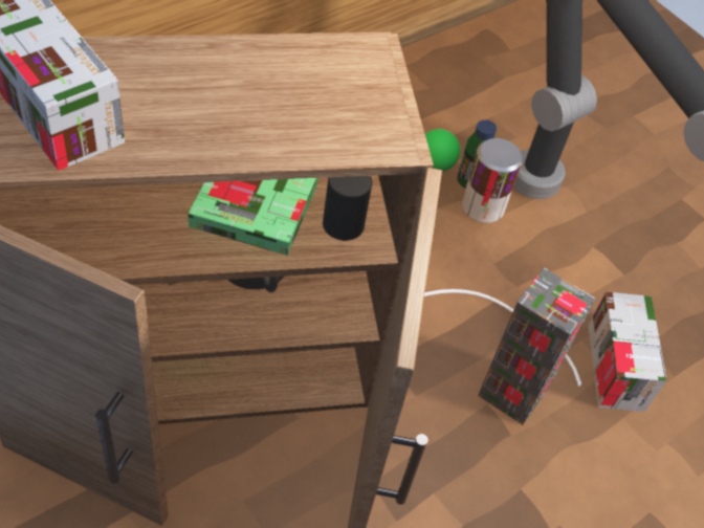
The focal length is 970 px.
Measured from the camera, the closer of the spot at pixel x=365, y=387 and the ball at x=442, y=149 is the spot at pixel x=365, y=387.
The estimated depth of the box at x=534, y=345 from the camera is 3.7 feet.
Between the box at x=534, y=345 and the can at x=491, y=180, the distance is 1.1 feet.
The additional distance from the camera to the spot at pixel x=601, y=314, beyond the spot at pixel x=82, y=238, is 1.1 feet.
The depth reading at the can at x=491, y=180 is 4.6 feet.
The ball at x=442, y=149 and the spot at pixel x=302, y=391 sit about 1.5 feet from each other.
